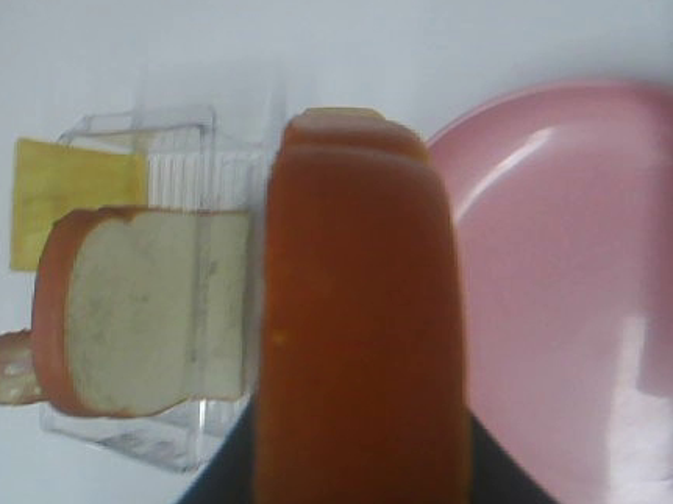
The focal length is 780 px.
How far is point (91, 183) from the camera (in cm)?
48.6
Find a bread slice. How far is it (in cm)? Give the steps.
Location: (361, 476)
Opposite edges: (261, 376), (462, 376)
Size in the image = 462 - 261 = 201 px
Physical size ≈ 2.0 cm
Distance from the camera = focal length × physical size / size in the image = 780 × 2.0 / 201 = 7.8 cm
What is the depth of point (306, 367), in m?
0.07
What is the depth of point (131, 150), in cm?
49.2
